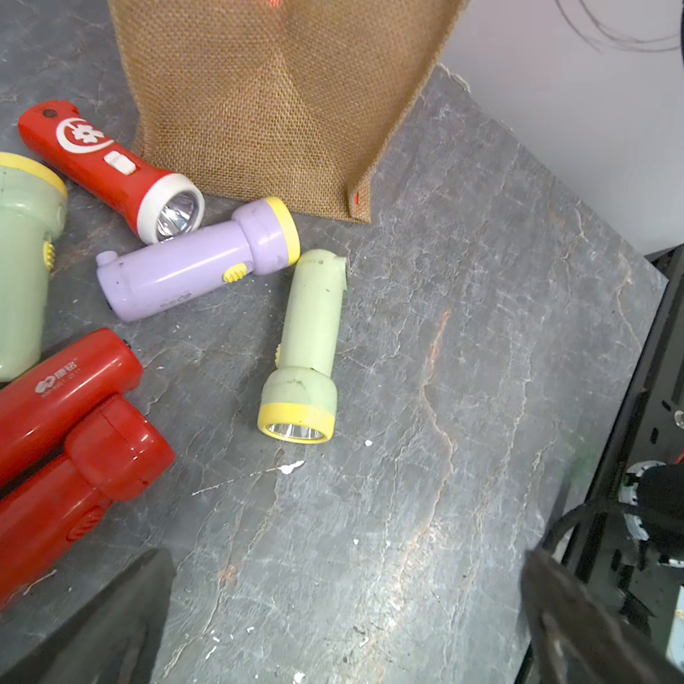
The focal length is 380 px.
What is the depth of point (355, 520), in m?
0.244
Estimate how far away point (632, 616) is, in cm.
25.8
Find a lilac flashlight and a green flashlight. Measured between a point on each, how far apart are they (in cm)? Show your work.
Lilac flashlight: pixel (151, 279), depth ≈ 22.6 cm
Green flashlight: pixel (299, 390), depth ≈ 21.7 cm
Difference across the image ≈ 10.7 cm
Depth difference = 22.6 - 21.7 = 0.9 cm
Straight-line distance = √(difference across the image² + depth difference²) = √(10.7² + 0.9²) = 10.7 cm
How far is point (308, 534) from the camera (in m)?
0.234
